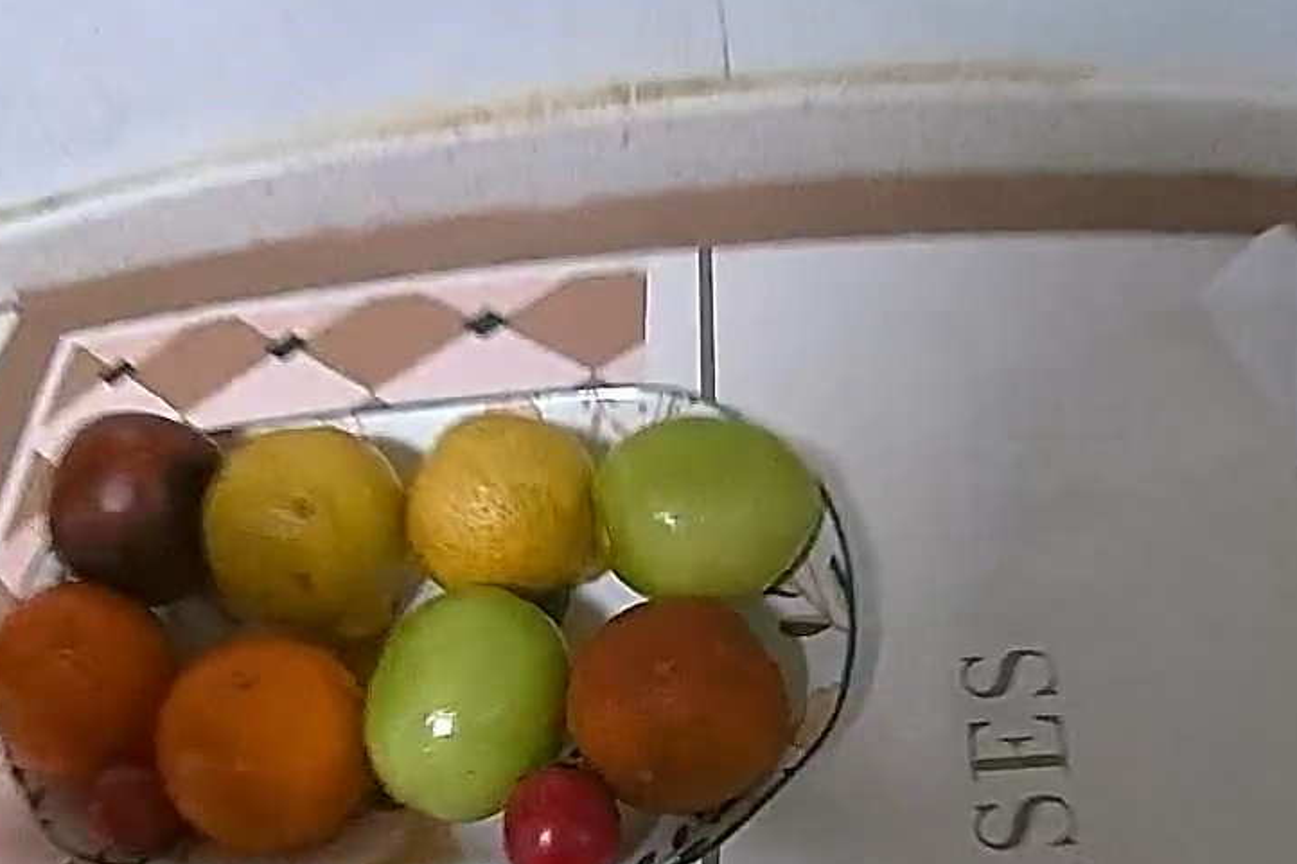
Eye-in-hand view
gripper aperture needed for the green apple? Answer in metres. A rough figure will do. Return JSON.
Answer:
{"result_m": 0.05}
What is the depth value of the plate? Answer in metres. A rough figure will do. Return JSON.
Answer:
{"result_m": 0.29}
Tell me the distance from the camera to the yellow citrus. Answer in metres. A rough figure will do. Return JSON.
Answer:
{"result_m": 0.30}
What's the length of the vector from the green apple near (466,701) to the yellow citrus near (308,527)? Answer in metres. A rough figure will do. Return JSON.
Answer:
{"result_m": 0.07}
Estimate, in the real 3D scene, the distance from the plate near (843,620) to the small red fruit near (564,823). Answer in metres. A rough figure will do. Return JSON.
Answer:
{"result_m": 0.09}
